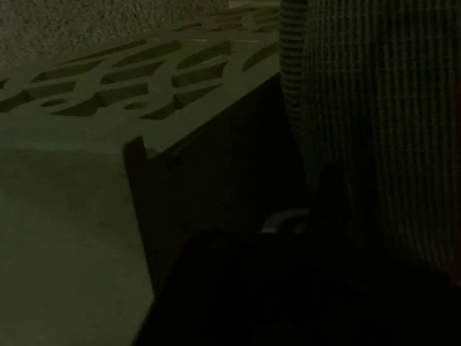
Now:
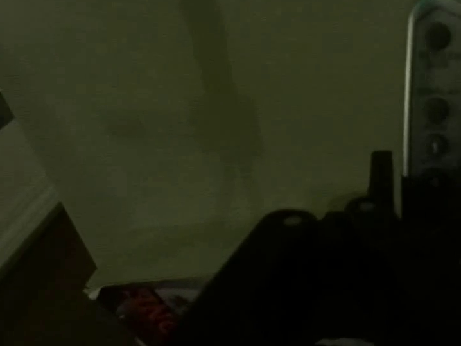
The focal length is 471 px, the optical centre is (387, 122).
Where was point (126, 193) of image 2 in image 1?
out of view
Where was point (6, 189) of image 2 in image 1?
out of view
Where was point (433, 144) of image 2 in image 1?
moved
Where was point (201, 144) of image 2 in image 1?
out of view
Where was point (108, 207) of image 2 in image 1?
out of view
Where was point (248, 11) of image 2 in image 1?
out of view
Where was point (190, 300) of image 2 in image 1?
out of view
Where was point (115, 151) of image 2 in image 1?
out of view
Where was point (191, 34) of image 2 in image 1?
out of view
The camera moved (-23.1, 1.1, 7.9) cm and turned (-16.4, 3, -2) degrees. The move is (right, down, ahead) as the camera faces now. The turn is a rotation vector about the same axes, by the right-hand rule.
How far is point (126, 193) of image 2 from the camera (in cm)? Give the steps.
Same point in image 1: out of view, so can't triangulate
Estimated depth ≈ 21.7 cm
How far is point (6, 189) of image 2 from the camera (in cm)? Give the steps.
Same point in image 1: out of view, so can't triangulate
Estimated depth ≈ 65.6 cm
